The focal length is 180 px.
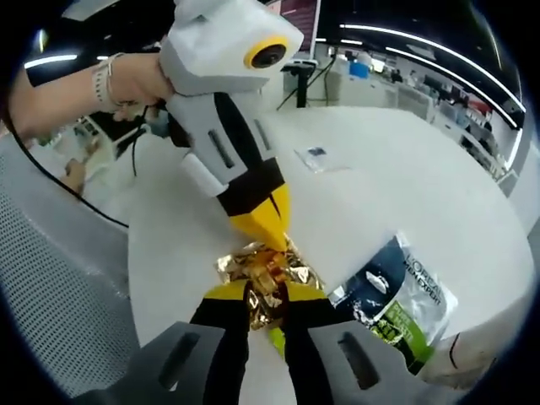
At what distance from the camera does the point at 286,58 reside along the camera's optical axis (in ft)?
0.280

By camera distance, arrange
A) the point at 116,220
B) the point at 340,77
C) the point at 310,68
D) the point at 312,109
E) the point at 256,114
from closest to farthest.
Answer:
1. the point at 256,114
2. the point at 116,220
3. the point at 310,68
4. the point at 312,109
5. the point at 340,77

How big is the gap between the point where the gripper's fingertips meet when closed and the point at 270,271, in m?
0.010

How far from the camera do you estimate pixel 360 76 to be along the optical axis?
192.9 cm

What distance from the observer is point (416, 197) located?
18.9 cm

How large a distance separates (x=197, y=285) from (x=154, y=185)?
15.8 centimetres

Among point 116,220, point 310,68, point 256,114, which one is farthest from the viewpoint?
point 310,68

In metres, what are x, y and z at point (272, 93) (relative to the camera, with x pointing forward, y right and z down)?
(1.562, 0.056, -1.112)

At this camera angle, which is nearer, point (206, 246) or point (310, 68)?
point (206, 246)

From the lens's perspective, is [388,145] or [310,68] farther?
[310,68]

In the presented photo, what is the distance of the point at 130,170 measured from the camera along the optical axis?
0.799 feet

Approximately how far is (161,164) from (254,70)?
224mm

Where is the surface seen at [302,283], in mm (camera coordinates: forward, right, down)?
(125, 27, 61)

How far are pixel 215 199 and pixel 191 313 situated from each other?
12.0 centimetres

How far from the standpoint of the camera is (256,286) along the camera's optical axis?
0.124 metres

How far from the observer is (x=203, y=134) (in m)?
0.095

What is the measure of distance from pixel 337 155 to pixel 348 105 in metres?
2.655

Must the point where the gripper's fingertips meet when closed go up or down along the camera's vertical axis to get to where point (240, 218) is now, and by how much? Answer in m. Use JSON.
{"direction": "up", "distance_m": 0.046}

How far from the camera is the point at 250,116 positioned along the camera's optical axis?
4.99 inches

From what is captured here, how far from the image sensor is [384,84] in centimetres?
148.7

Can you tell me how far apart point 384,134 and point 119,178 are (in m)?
0.559

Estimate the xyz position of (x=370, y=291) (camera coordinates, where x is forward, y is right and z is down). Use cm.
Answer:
(11.3, 8.3, 7.0)

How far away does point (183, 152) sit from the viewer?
267 millimetres

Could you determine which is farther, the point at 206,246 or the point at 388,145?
the point at 388,145

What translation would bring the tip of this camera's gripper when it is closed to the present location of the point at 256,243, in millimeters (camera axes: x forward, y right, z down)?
(23, -21, -21)

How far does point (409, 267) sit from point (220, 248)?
17.9 cm

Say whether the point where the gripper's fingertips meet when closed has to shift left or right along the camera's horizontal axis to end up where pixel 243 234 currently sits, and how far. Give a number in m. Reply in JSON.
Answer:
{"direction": "left", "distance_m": 0.033}
